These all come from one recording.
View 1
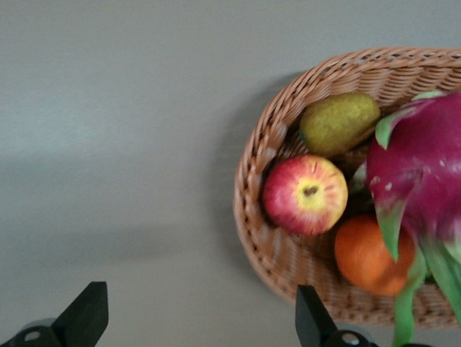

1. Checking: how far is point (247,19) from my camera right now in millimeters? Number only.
316
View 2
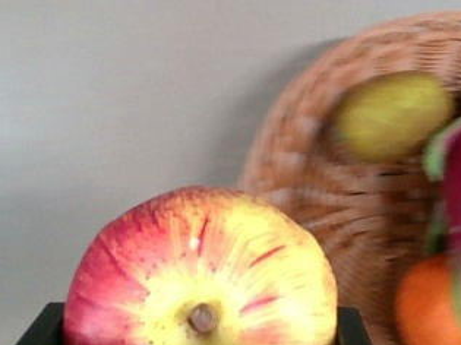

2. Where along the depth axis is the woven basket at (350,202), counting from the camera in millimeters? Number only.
364
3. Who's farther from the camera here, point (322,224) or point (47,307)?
point (322,224)
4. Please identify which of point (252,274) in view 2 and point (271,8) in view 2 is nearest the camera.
point (252,274) in view 2
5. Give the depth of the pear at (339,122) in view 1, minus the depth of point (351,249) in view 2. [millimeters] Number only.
-101
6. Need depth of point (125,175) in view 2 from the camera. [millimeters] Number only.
386
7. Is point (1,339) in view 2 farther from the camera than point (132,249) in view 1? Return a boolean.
True
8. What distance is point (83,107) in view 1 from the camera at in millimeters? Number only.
322
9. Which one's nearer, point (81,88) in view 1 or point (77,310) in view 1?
point (77,310) in view 1
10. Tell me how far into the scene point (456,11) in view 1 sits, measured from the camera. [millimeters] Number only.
321
